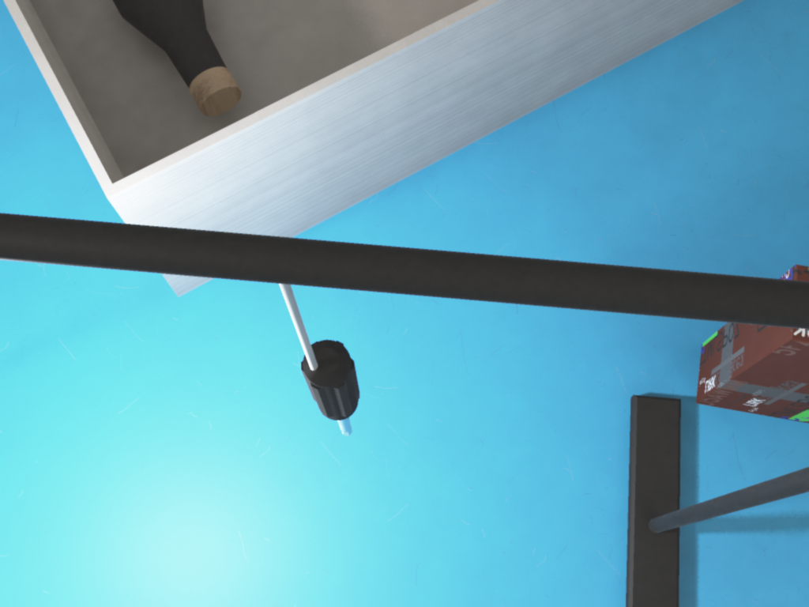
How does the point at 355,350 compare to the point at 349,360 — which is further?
the point at 355,350

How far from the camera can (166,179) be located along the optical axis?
1.699 feet

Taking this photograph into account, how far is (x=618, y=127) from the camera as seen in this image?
0.702 metres

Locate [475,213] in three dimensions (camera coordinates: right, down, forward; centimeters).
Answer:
(4.8, -6.1, 68.3)

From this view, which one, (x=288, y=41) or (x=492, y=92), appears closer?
(x=492, y=92)

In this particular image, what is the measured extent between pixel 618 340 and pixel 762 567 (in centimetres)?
16.4

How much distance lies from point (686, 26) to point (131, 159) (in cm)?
40.1

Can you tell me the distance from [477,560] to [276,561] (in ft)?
0.405

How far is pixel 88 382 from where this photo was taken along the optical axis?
0.649 metres

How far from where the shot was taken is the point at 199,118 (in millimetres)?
699

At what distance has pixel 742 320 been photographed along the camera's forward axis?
7.24 inches

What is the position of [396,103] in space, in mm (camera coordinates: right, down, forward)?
(-4, -115, 581)

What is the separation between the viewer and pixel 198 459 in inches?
25.01

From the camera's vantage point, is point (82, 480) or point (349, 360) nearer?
point (349, 360)

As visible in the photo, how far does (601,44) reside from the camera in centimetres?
66.4

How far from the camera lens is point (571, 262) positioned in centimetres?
18.5

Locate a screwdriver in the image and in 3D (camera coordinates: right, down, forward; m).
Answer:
(333, 382), at (-0.019, 0.021, 0.272)

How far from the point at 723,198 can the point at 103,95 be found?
0.433 m
